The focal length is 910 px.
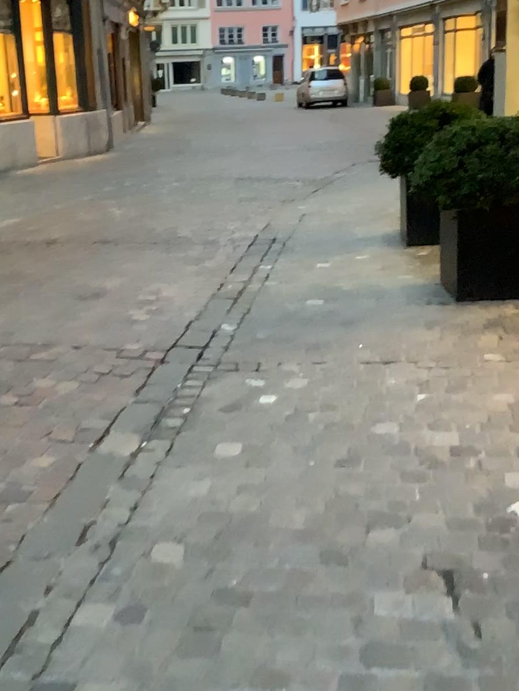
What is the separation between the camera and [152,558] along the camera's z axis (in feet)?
8.34

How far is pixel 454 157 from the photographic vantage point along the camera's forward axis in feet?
16.2

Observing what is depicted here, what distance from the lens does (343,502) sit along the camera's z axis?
2.82 meters

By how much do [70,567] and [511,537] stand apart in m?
1.20

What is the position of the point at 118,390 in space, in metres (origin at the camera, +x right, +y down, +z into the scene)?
(-0.59, 0.19, 3.84)

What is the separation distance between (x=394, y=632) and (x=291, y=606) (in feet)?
0.87

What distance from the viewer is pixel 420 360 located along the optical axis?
408 cm

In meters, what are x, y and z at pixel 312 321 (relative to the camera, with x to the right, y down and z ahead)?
(0.27, -0.13, 4.77)

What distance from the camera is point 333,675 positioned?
2046 millimetres

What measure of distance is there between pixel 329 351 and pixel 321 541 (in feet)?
5.78

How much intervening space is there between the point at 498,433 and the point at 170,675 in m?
1.63

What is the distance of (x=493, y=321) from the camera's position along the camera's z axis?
4614 millimetres

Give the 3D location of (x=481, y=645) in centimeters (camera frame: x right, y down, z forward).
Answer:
(49, 66, 212)

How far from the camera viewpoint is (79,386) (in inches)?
152

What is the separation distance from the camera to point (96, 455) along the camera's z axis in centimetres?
321

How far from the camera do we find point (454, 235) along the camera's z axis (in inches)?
197
